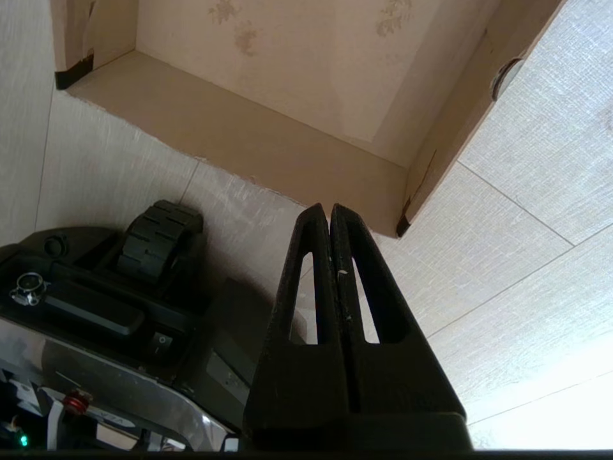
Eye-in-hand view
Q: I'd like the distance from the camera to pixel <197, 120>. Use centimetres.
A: approx. 38.5 centimetres
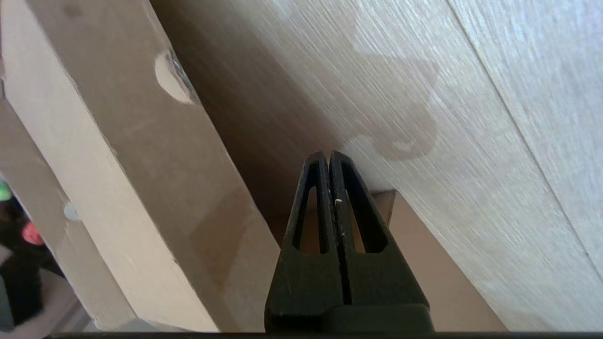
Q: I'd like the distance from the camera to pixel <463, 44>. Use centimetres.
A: approx. 14.7 centimetres
